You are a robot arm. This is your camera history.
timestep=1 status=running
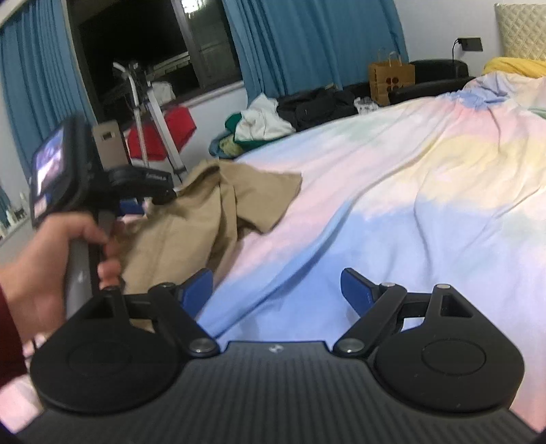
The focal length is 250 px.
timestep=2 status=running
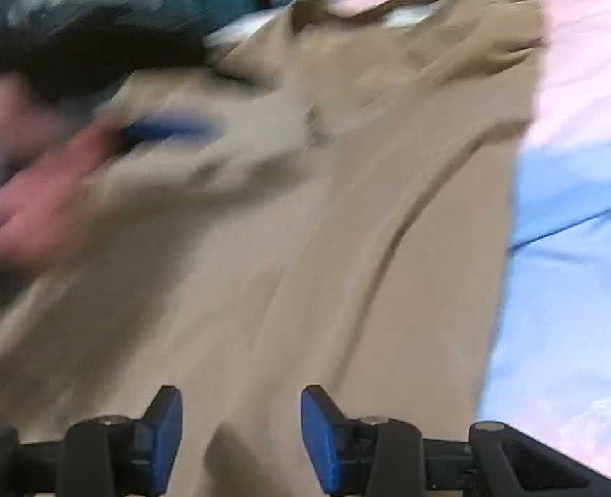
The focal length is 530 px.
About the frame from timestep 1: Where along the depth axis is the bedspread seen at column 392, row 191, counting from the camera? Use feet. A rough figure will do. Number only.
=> 1
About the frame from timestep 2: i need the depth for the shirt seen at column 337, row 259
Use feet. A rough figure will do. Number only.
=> 1
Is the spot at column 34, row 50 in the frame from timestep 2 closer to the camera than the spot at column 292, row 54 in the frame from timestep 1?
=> Yes
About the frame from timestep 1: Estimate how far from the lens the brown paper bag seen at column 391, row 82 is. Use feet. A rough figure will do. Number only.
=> 5
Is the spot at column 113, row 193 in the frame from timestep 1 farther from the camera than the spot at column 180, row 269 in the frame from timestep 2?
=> No
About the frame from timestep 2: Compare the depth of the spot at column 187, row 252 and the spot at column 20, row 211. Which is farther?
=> spot at column 187, row 252
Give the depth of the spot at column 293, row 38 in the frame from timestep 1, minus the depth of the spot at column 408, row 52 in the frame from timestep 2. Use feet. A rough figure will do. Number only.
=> 3
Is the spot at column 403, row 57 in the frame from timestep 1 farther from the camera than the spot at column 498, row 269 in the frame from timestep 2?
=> Yes
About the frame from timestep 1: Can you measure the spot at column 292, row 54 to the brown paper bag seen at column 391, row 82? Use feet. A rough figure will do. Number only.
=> 2
